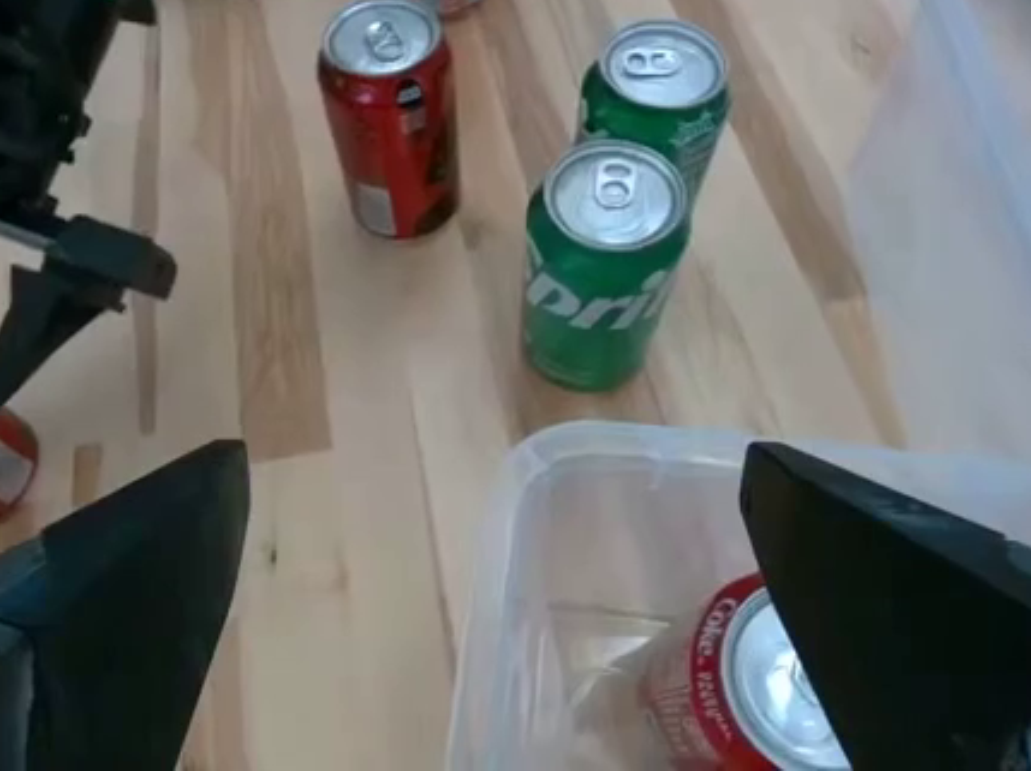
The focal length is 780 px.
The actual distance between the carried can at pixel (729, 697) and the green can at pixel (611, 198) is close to 179 mm.
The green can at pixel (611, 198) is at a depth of 303 mm.
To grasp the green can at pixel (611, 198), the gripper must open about 57 mm.
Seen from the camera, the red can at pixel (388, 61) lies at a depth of 347 mm.
